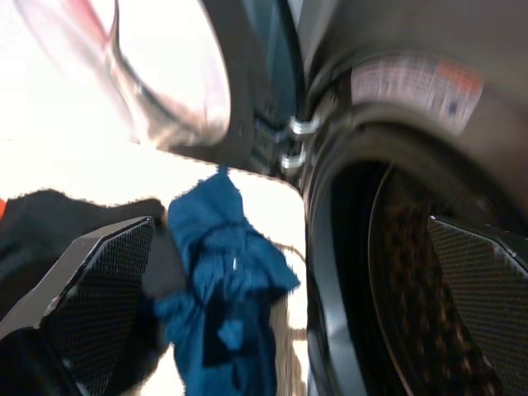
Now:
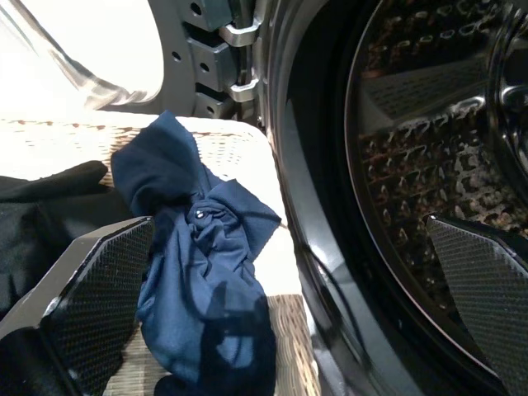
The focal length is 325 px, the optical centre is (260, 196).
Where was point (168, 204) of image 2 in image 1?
[210, 250]
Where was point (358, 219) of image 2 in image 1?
[366, 288]
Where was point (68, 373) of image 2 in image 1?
on the gripper
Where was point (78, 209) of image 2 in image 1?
hidden
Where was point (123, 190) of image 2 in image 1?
[177, 232]
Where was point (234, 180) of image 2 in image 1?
[268, 238]
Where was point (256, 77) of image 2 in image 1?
[305, 157]
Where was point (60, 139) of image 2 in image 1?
[131, 173]
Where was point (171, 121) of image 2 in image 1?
[225, 177]
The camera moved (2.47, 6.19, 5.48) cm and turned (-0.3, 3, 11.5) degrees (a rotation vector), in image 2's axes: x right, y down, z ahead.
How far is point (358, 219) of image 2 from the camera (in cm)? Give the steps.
Same point in image 1: (366, 288)
Lens distortion: small
With the camera's turn undone = (366, 288) rotated by (0.3, -3, -11.5) degrees = (363, 264)
Parallax in y = 264 - 219 = 45 px
Pixels from centre = 264 - 196 = 68 px
Depth = (focal length × move down - pixels from centre × move ahead) / parallax = (325 × 6.19 - 68 × 5.48) / 45 = (2011.75 - 372.64) / 45 = 1639.11 / 45 = 36.4 cm
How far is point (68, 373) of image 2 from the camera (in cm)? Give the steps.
Same point in image 1: it moves with the camera, so can't triangulate
Depth by eye ≈ 6.5 cm
